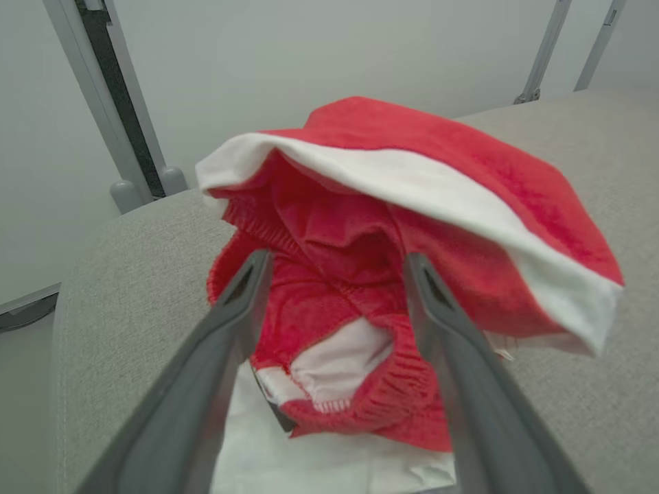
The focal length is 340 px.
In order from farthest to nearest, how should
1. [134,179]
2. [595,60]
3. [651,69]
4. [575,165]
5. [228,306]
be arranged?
1. [595,60]
2. [651,69]
3. [134,179]
4. [575,165]
5. [228,306]

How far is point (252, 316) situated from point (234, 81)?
59.0 cm

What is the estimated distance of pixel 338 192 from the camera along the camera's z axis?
0.127 m

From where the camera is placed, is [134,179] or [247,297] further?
[134,179]

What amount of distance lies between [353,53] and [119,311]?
0.614m

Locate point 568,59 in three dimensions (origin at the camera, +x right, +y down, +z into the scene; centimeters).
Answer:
(68.3, -53.9, 90.5)

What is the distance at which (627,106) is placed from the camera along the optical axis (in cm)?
54.2

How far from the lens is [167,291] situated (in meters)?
0.254

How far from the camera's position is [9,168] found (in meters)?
0.480

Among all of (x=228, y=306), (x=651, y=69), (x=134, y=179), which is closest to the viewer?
(x=228, y=306)

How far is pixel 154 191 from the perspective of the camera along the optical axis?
24.62 inches

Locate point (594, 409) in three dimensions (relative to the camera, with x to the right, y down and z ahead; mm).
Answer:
(151, 93, 180)

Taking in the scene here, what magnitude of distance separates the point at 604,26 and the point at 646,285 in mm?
941

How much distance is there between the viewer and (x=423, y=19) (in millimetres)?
669

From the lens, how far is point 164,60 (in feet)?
1.642

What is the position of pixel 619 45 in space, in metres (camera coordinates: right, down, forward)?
(0.736, -0.513, 0.783)

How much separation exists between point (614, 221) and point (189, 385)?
377 mm

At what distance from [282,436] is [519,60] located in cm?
110.1

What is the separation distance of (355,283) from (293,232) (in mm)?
35

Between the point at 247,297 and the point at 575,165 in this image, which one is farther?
the point at 575,165

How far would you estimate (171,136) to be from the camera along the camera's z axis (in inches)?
22.71

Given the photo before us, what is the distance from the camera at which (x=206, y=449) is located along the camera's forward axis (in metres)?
0.062

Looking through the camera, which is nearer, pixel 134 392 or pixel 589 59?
pixel 134 392
